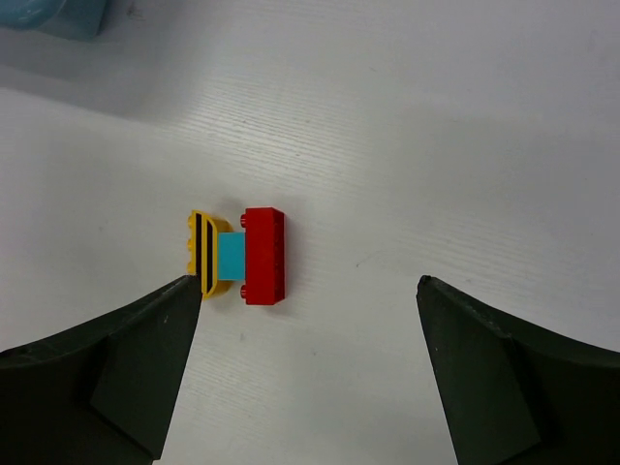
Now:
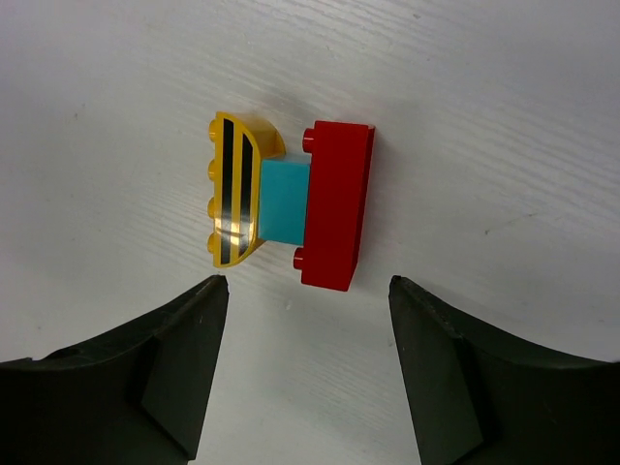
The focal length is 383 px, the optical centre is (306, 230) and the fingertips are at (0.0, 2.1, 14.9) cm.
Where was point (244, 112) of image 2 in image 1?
[207, 212]
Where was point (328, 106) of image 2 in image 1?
[255, 203]
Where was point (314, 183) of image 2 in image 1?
[248, 243]
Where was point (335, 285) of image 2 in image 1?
[266, 302]
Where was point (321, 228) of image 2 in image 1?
[254, 268]
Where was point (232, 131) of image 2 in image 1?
[200, 220]
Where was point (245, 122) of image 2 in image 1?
[208, 214]
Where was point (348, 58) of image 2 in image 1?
[264, 178]
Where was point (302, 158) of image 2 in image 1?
[241, 231]
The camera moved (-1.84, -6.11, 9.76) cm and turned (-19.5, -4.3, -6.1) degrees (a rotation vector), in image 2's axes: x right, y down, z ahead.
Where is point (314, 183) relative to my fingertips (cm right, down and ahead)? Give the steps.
In image 1: (248, 243)
Lens distortion: small
Corrected for the turn = (248, 243) rotated by (19.5, 4.3, 6.1) degrees = (281, 104)
Parallax in y = 104 − 183 = -79 px
Pixels from centre = 104 − 230 = -126 px
Depth = (focal length × move down − pixels from centre × move ahead) ÷ parallax = (383 × (-6.11) − (-126) × 9.76) ÷ (-79) = (-2340.13 − (-1229.76)) ÷ (-79) = -1110.37 ÷ (-79) = 14.1 cm
Right of the camera = (x − centre x) × depth ÷ focal length = (314 − 306) × 14.1 ÷ 383 = 0.3 cm
Down from the camera = (y − centre y) × depth ÷ focal length = (183 − 230) × 14.1 ÷ 383 = -1.7 cm
From the fingertips = (right, down, depth) − fingertips = (0.3, -1.7, 14.1) − (0.0, 2.1, 14.9) = (0.3, -3.8, -0.8) cm
Between the fingers? no
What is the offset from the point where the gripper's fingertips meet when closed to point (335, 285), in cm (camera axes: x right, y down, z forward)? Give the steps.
In image 1: (266, 302)
Lens distortion: small
Corrected for the turn = (266, 302) rotated by (19.5, 4.3, 6.1) degrees = (295, 167)
Parallax in y = 167 − 285 = -118 px
Pixels from centre = 167 − 230 = -63 px
Depth = (focal length × move down − pixels from centre × move ahead) ÷ parallax = (383 × (-6.11) − (-63) × 9.76) ÷ (-118) = (-2340.13 − (-614.88)) ÷ (-118) = -1725.25 ÷ (-118) = 14.6 cm
Right of the camera = (x − centre x) × depth ÷ focal length = (335 − 306) × 14.6 ÷ 383 = 1.1 cm
Down from the camera = (y − centre y) × depth ÷ focal length = (285 − 230) × 14.6 ÷ 383 = 2.1 cm
From the fingertips = (right, down, depth) − fingertips = (1.1, 2.1, 14.6) − (0.0, 2.1, 14.9) = (1.1, 0.0, -0.3) cm
Between the fingers? yes
